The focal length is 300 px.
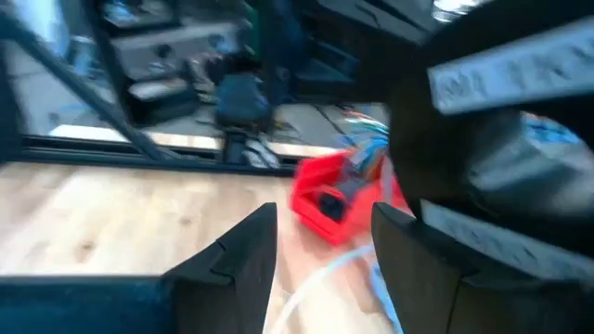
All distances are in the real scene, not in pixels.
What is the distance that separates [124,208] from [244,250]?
0.425 meters

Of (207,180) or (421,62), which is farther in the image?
(207,180)

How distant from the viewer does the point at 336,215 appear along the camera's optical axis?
1.342 feet

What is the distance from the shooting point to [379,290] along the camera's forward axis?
0.351 metres

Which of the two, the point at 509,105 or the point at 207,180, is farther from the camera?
the point at 207,180

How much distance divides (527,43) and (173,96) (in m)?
0.110

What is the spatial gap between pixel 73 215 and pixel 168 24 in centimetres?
39.0

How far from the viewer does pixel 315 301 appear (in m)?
0.338

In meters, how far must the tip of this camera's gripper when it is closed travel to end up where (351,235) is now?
0.350

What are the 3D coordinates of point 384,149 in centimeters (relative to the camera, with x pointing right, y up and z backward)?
(16.0, 3.1, -54.7)

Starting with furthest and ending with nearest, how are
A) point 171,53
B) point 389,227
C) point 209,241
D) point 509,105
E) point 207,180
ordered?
point 207,180 > point 209,241 > point 171,53 > point 389,227 > point 509,105

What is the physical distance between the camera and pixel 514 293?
4.6 cm

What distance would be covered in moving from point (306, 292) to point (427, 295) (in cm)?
29.9

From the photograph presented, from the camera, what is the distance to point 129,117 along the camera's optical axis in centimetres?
11.2

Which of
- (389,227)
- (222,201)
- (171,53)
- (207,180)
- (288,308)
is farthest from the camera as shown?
(207,180)

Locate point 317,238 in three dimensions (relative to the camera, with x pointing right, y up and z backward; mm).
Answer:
(32, -105, -442)

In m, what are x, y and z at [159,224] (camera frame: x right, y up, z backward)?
(-0.185, -0.077, -0.407)

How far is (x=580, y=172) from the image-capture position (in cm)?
5.4

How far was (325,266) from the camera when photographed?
0.392m

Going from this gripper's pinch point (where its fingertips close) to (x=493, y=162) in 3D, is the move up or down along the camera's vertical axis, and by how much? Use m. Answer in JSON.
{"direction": "up", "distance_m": 0.019}

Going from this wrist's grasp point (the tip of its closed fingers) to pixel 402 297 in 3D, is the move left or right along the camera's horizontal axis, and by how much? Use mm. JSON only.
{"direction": "right", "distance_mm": 19}

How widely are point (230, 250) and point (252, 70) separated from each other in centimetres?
8.5

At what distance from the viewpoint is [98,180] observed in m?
0.473

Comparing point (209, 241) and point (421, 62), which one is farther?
point (209, 241)

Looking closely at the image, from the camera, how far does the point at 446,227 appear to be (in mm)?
77

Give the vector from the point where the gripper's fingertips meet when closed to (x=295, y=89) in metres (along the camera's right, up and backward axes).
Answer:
(-0.011, 0.050, -0.014)

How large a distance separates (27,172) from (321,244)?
1.511 feet
